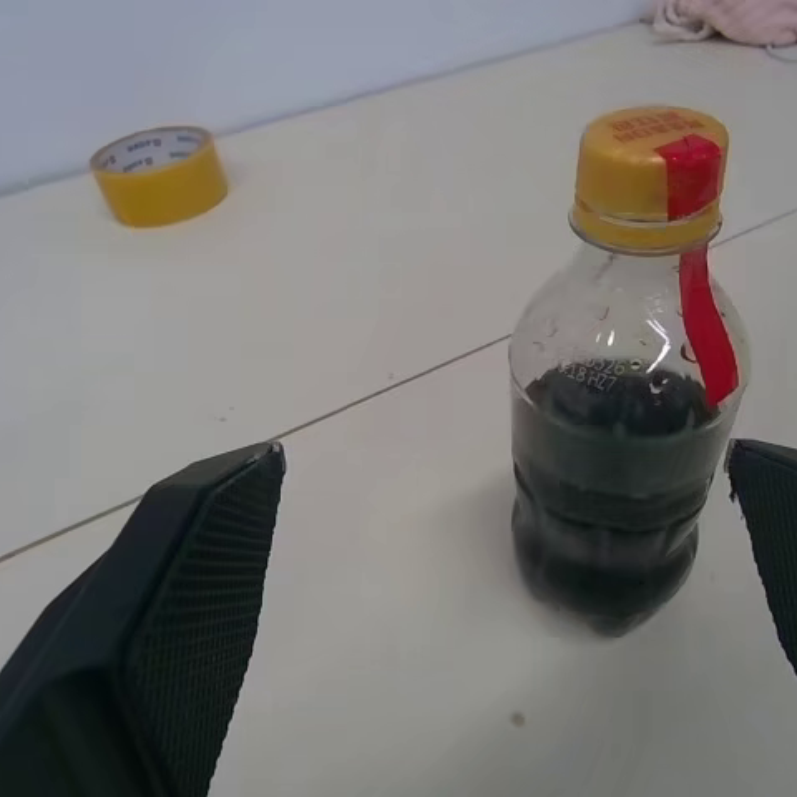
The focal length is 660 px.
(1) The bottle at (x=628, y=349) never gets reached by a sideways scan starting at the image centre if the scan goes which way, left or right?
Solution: left
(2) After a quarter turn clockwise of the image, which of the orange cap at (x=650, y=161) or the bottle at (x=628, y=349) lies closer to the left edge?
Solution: the bottle
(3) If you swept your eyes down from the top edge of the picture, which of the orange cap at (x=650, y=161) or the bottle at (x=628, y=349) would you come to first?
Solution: the orange cap
